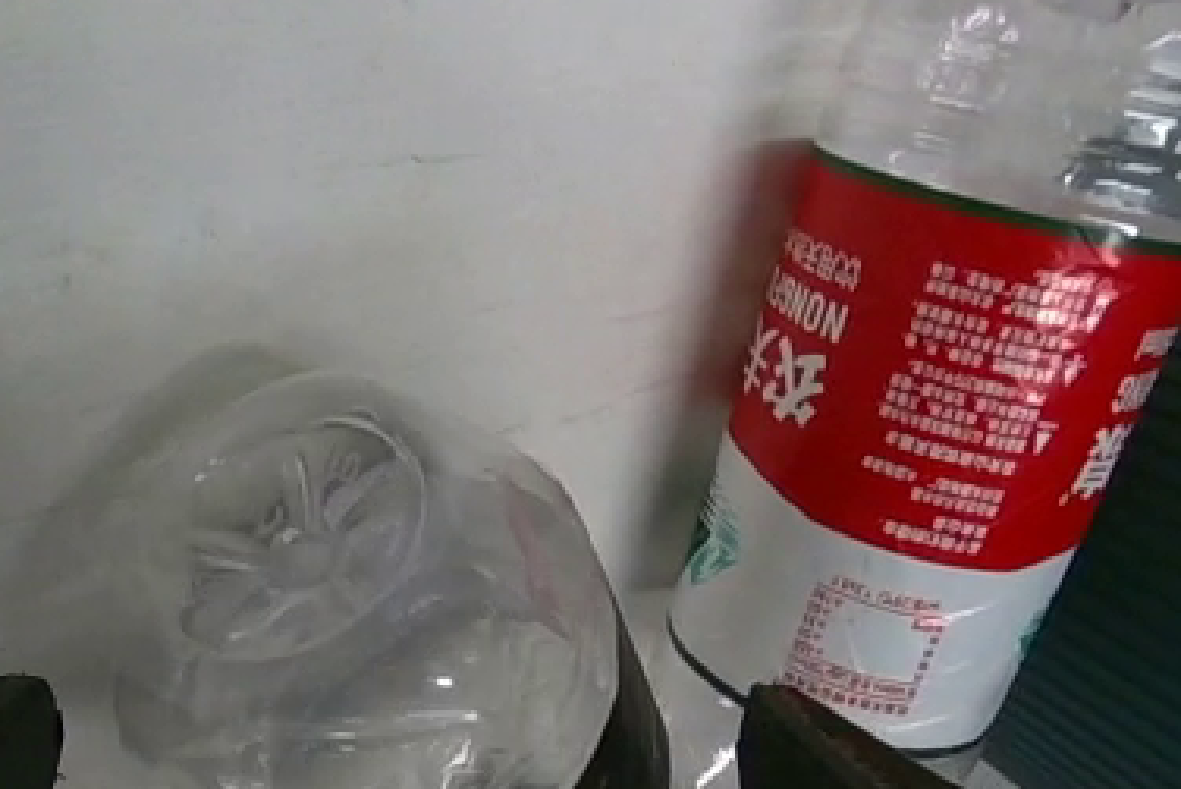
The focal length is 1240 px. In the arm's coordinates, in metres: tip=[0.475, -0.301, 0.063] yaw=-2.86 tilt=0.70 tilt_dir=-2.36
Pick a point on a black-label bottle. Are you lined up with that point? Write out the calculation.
Black-label bottle: pixel (397, 718)
Going straight down, the gripper lands at: (390, 707)
Gap right in the picture ~ -0.002 m
Gap up in the picture ~ 0.003 m
Picture right, in the arm's axes = (cos(yaw), sin(yaw)) = (cos(-2.86), sin(-2.86)) = (-0.961, -0.278)
Picture up, in the arm's axes = (-sin(yaw), cos(yaw)) = (0.278, -0.961)
Move = gap right * picture right + gap up * picture up = -0.002 * (-0.961, -0.278) + 0.003 * (0.278, -0.961) = (0.003, -0.002) m
Goal = tip + move = (0.475, -0.301) + (0.003, -0.002) = (0.478, -0.303) m
Length of the move = sqrt(0.003**2 + (-0.002)**2) = 0.004 m
Lined up (within 0.02 m)? 0.004 < 0.02, so yes
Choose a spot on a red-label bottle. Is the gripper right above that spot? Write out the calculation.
Red-label bottle: pixel (931, 432)
Going straight down, the gripper lands at: (390, 707)
Gap right in the picture ~ 0.097 m
Gap up in the picture ~ 0.011 m
Picture right, in the arm's axes = (cos(yaw), sin(yaw)) = (cos(-2.86), sin(-2.86)) = (-0.961, -0.278)
Picture up, in the arm's axes = (-sin(yaw), cos(yaw)) = (0.278, -0.961)
Move = gap right * picture right + gap up * picture up = 0.097 * (-0.961, -0.278) + 0.011 * (0.278, -0.961) = (-0.090, -0.038) m
Goal = tip + move = (0.475, -0.301) + (-0.090, -0.038) = (0.385, -0.339) m
Length of the move = sqrt((-0.090)**2 + (-0.038)**2) = 0.098 m
Lined up (within 0.02 m)? 0.098 >= 0.02, so no
